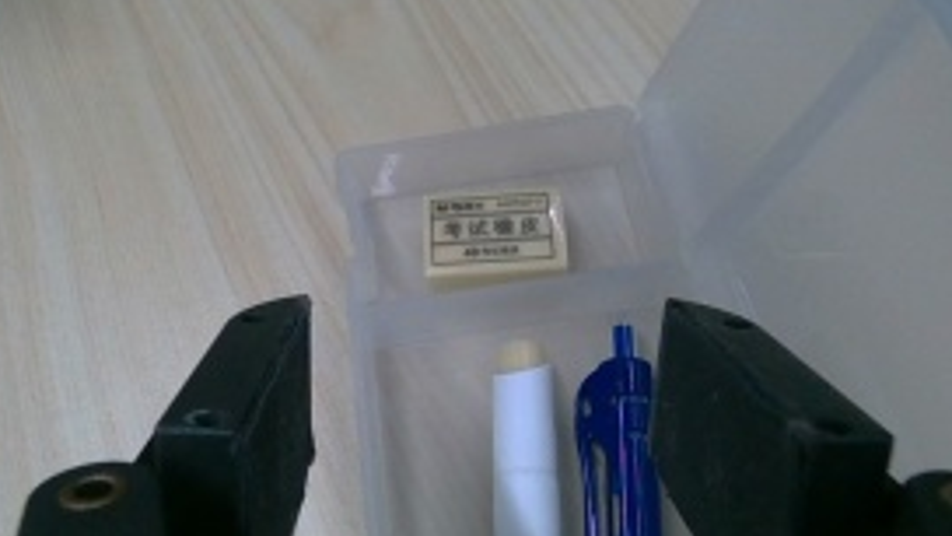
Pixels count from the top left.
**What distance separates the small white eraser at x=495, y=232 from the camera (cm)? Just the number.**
17.4

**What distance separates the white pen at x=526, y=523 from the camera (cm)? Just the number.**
14.6

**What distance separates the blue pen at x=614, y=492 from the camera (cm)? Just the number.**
14.8

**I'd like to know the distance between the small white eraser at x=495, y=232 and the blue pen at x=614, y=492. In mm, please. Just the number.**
62

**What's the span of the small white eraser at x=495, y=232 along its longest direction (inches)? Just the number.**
1.2

